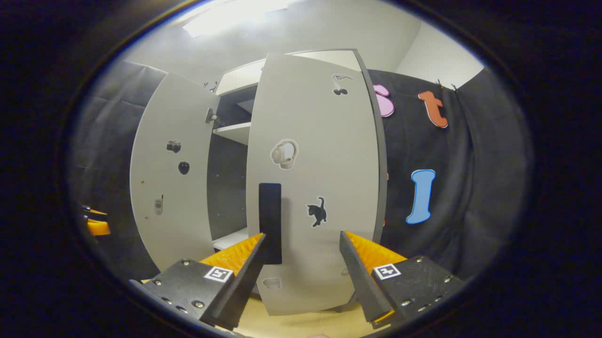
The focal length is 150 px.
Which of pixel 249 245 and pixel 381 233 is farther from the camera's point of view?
pixel 381 233

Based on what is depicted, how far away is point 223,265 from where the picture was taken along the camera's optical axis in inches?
3.17

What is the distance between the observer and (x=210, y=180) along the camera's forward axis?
0.446m

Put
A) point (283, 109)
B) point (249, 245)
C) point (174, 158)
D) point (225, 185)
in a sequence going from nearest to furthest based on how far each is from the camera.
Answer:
1. point (249, 245)
2. point (283, 109)
3. point (174, 158)
4. point (225, 185)

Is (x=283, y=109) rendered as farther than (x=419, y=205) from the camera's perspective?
No

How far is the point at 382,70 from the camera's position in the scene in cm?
61.3

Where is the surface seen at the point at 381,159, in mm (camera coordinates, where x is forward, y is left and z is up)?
(290, -171, 31)

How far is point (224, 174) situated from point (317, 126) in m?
0.431

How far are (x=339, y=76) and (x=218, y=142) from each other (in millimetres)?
459

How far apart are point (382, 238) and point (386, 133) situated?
0.596 meters

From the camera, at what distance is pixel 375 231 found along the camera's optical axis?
0.287 metres

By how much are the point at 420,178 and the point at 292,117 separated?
0.697 meters

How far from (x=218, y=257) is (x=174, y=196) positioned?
0.337 metres

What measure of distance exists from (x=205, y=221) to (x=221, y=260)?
41.6cm

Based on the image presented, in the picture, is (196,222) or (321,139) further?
(196,222)

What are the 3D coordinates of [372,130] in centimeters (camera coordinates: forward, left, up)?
(29.1, -15.5, 10.5)

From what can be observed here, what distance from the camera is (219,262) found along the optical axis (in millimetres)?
84

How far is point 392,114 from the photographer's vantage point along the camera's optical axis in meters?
0.603

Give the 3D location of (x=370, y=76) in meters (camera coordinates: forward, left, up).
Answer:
(0.630, -0.393, 0.625)

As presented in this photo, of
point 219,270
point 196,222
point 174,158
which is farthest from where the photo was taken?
point 196,222

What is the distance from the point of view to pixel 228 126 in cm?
43.5

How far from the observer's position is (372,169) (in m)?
0.288

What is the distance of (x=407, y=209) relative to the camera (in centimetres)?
59.0
